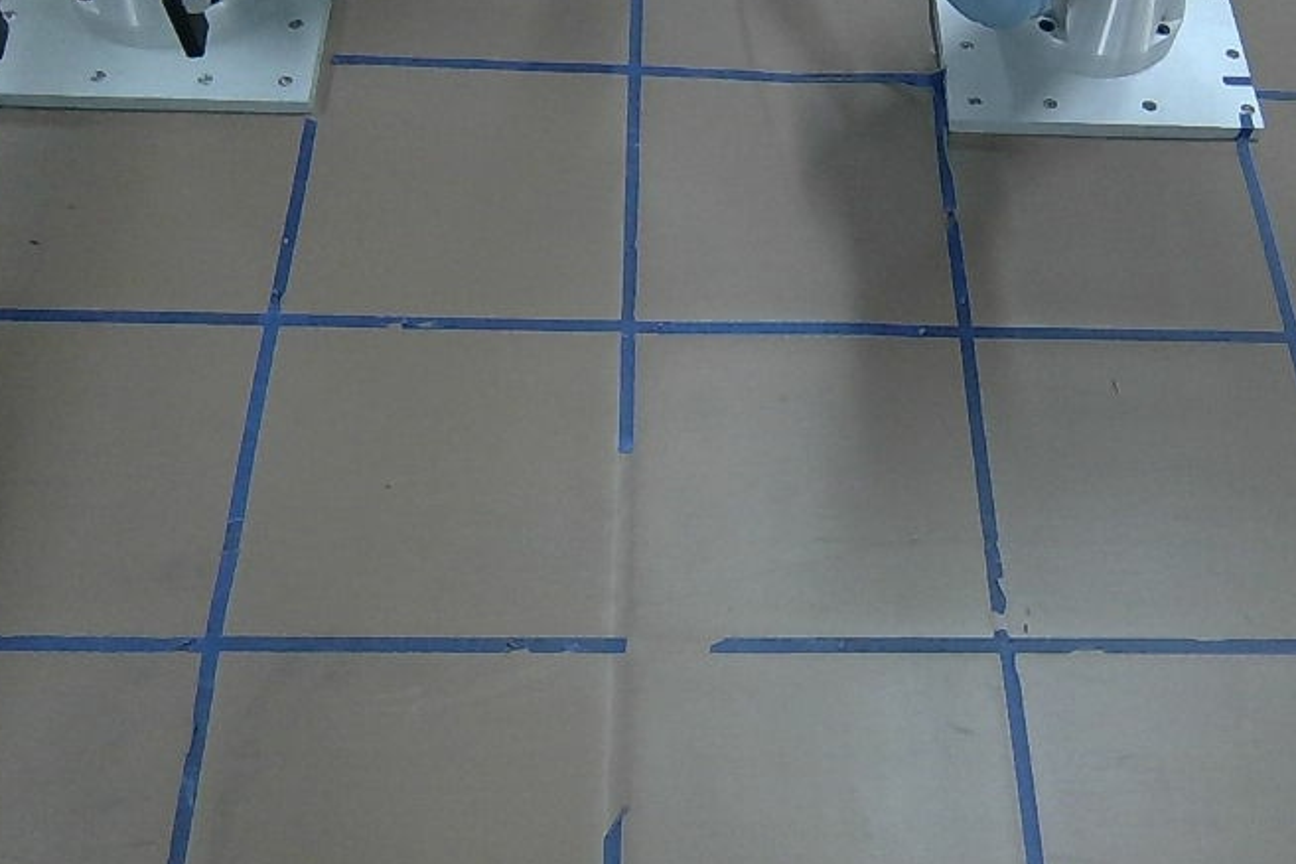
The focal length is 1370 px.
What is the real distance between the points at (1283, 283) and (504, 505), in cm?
59.5
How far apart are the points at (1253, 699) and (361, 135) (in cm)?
74.7
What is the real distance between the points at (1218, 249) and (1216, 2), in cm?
24.9
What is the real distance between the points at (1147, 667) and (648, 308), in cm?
41.4
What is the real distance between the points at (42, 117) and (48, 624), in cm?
42.1
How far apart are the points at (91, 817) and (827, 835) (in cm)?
42.2
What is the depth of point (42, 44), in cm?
105.8
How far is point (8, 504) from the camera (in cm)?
88.0
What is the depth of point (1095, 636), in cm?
87.0
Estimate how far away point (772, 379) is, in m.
0.95
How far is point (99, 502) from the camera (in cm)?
88.2
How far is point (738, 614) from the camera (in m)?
0.87
